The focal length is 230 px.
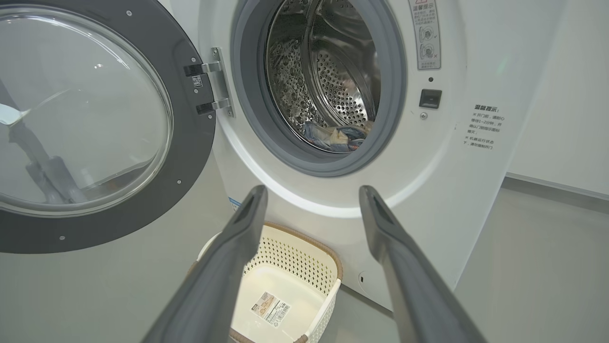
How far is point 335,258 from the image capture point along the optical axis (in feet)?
1.589

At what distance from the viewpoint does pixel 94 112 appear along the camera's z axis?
0.338m

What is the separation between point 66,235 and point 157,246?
1.360 feet

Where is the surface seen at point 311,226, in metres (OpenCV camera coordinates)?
(0.014, 0.081, 0.515)

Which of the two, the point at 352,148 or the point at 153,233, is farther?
the point at 153,233

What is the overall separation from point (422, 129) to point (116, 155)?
1.540ft

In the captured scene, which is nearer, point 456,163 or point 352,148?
point 456,163

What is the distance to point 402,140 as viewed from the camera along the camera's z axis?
1.060 feet

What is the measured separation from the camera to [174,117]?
0.426m

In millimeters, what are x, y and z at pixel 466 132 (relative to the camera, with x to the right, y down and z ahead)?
(180, -65, 255)

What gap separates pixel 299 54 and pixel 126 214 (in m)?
0.613

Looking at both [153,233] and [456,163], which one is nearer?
[456,163]

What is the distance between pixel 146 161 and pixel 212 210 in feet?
1.698

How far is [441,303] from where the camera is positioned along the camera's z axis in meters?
0.062

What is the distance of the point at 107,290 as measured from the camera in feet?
2.050

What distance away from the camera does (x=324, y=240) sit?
51.5 cm

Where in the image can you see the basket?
[328, 281]

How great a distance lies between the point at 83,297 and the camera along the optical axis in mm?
609
